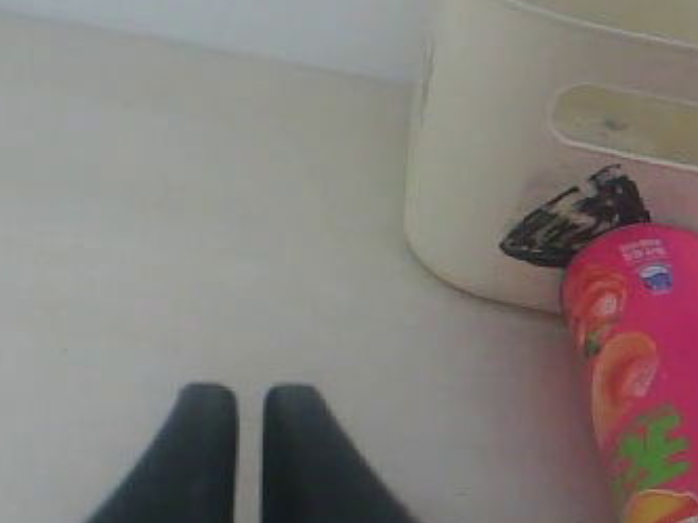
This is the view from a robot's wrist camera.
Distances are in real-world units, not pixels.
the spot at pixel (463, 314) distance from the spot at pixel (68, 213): 18.9 centimetres.
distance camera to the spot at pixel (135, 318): 42.4 centimetres.
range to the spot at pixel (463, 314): 47.5 centimetres.
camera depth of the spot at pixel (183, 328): 42.4 centimetres.
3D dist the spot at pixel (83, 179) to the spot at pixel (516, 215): 21.1 centimetres.
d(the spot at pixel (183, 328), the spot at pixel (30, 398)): 7.4 centimetres.
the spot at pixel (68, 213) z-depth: 47.7 centimetres.
